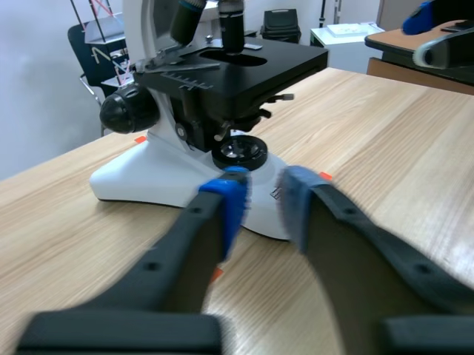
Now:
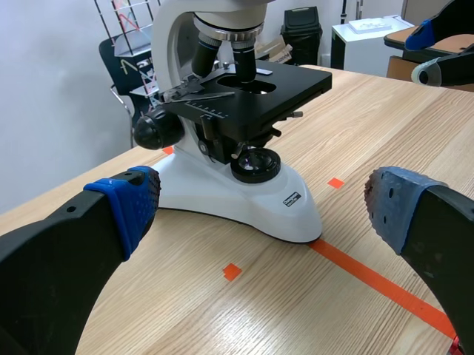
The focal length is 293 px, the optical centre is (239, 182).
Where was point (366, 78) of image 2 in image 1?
[349, 75]
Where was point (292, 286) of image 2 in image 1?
[280, 289]
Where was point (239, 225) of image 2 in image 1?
hidden
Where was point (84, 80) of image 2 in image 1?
[51, 68]
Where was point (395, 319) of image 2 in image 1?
hidden
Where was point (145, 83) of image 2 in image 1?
[118, 74]
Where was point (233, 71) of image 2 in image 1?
[218, 44]
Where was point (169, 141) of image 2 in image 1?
[141, 124]
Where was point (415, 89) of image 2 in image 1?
[398, 87]
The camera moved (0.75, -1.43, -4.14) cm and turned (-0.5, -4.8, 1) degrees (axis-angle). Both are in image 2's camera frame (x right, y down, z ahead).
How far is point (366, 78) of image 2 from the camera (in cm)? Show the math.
In image 1: (349, 75)
Lens distortion: small
Without the rotation = (349, 75) rotated by (0.5, 4.8, -1) degrees = (376, 66)
Shift in y = 66 - 78 = -12 px
Pixels from centre = 66 - 182 = -116 px
Depth = (focal length * move down - pixels from centre * move ahead) / shift = (293 * (-1.43) - (-116) * (-4.14)) / (-12) = (-418.99 - 480.24) / (-12) = -899.23 / (-12) = 74.9 cm
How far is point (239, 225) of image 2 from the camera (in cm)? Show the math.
In image 1: hidden, so can't triangulate
Estimated depth ≈ 40.7 cm
